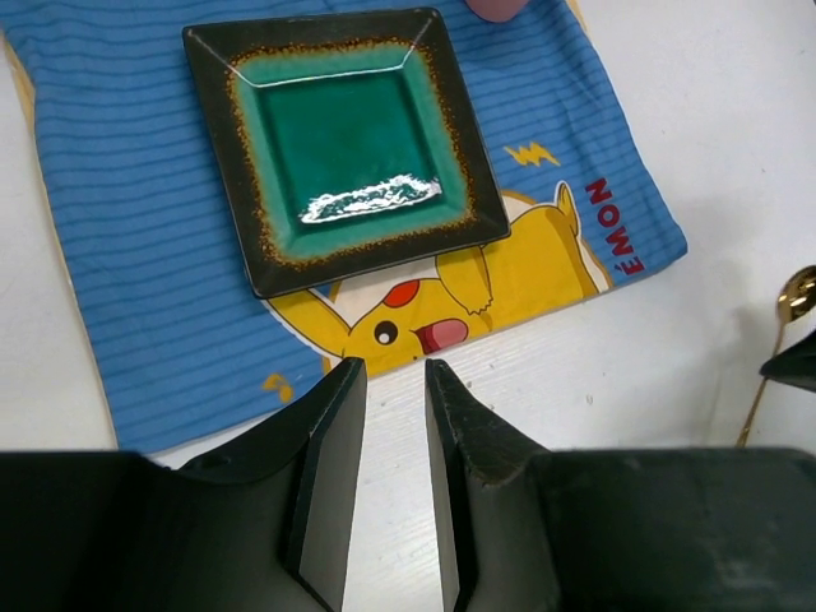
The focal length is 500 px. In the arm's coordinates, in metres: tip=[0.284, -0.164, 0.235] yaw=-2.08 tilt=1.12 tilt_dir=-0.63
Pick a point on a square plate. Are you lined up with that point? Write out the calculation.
Square plate: at (355, 165)
Where the gripper would land if it went straight down: (328, 399)
Gap right in the image ≈ 0.013 m
Gap up in the image ≈ 0.179 m
Image right, in the arm's axes = (cos(yaw), sin(yaw)) = (cos(-2.08), sin(-2.08)) = (-0.487, -0.873)
Image up, in the arm's axes = (-sin(yaw), cos(yaw)) = (0.873, -0.487)
Move = gap right × image right + gap up × image up = 0.013 × (-0.487, -0.873) + 0.179 × (0.873, -0.487) = (0.150, -0.099) m
Goal = tip + move = (0.284, -0.164) + (0.150, -0.099) = (0.434, -0.263) m
Length of the move = √(0.150² + (-0.099)²) = 0.180 m
Lined up (within 0.02 m)? 0.180 ≥ 0.02, so no
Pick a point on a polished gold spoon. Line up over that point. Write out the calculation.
Polished gold spoon: at (797, 298)
Where the gripper would land if it went straight down: (328, 399)
Gap right in the image ≈ 0.399 m
Gap up in the image ≈ 0.086 m
Image right, in the arm's axes = (cos(yaw), sin(yaw)) = (cos(-2.08), sin(-2.08)) = (-0.487, -0.873)
Image up, in the arm's axes = (-sin(yaw), cos(yaw)) = (0.873, -0.487)
Move = gap right × image right + gap up × image up = 0.399 × (-0.487, -0.873) + 0.086 × (0.873, -0.487) = (-0.119, -0.390) m
Goal = tip + move = (0.284, -0.164) + (-0.119, -0.390) = (0.165, -0.554) m
Length of the move = √((-0.119)² + (-0.390)²) = 0.408 m
Lined up before moving (within 0.02 m)? 0.408 ≥ 0.02, so no
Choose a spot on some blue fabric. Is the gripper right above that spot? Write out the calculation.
Blue fabric: at (188, 347)
Where the gripper would land if it went straight down: (328, 399)
Gap right in the image ≈ -0.097 m
Gap up in the image ≈ 0.034 m
Image right, in the arm's axes = (cos(yaw), sin(yaw)) = (cos(-2.08), sin(-2.08)) = (-0.487, -0.873)
Image up, in the arm's axes = (-sin(yaw), cos(yaw)) = (0.873, -0.487)
Move = gap right × image right + gap up × image up = -0.097 × (-0.487, -0.873) + 0.034 × (0.873, -0.487) = (0.077, 0.068) m
Goal = tip + move = (0.284, -0.164) + (0.077, 0.068) = (0.361, -0.096) m
Length of the move = √(0.077² + 0.068²) = 0.103 m
Lined up (within 0.02 m)? 0.103 ≥ 0.02, so no
